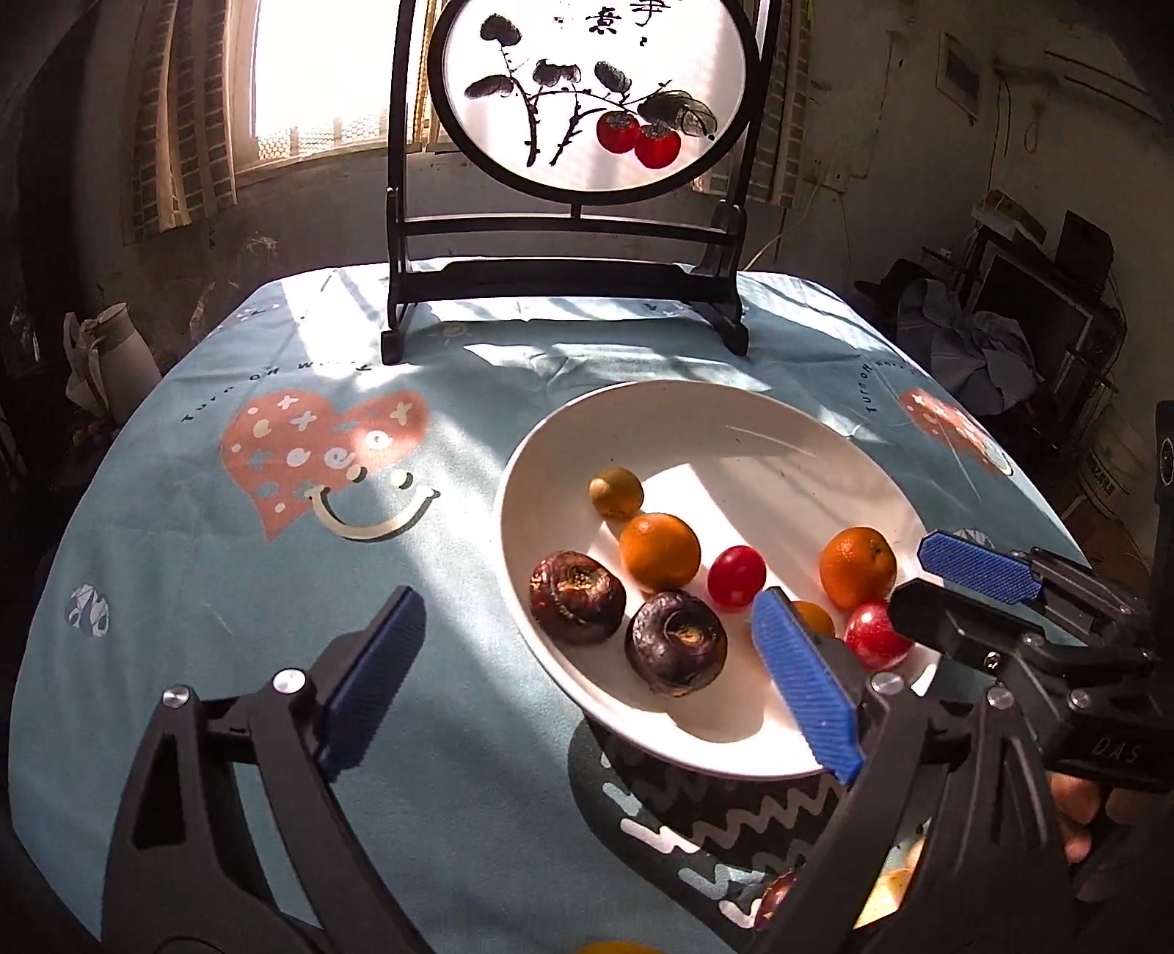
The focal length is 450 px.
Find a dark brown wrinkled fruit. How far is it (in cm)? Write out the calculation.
Position in the image: (577, 597)
Edge pixels: (530, 587), (624, 610)
Size in the image = √((624 − 530)² + (610 − 587)²) = 97 px
Physical size ≈ 4.0 cm
Distance from the camera = focal length × physical size / size in the image = 450 × 4.0 / 97 = 18.6 cm
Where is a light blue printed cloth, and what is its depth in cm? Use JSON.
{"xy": [511, 826], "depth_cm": 13.1}
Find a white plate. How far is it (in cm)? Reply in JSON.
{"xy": [739, 465], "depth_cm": 29.5}
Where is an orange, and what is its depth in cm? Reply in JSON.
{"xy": [858, 564], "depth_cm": 19.7}
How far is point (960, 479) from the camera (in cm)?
30.6
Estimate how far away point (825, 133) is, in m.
0.840
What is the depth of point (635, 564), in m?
0.199
